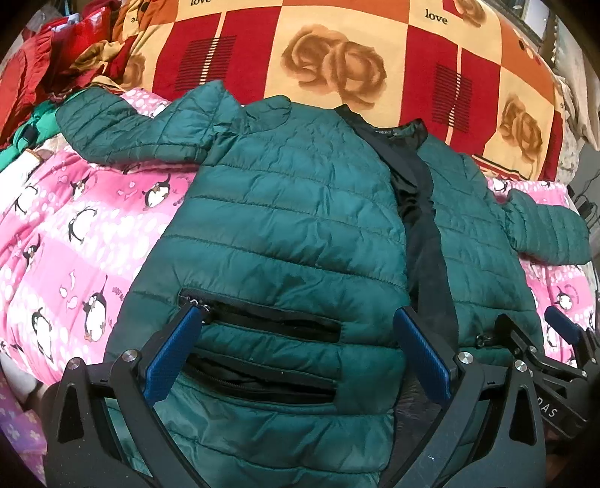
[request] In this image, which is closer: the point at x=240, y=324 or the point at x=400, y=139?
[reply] the point at x=240, y=324
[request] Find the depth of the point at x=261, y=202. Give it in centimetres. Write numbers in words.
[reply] twenty centimetres
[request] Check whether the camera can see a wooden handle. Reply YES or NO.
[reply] NO
